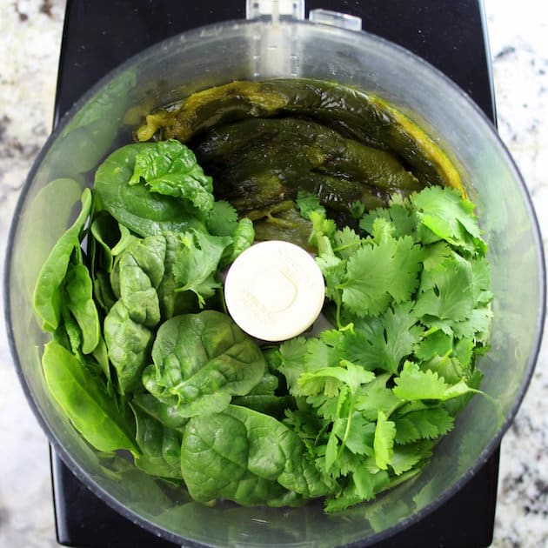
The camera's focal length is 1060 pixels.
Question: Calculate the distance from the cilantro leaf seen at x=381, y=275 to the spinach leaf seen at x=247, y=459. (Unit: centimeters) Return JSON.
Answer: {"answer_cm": 9.8}

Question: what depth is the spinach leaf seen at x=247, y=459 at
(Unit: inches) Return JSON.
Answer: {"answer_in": 18.0}

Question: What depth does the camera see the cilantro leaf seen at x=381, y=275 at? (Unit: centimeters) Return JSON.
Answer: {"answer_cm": 45.9}

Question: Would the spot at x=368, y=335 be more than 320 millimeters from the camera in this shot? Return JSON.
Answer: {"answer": true}

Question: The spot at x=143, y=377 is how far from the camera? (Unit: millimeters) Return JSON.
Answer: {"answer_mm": 454}

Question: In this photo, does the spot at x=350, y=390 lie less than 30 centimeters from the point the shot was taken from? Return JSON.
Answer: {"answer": false}

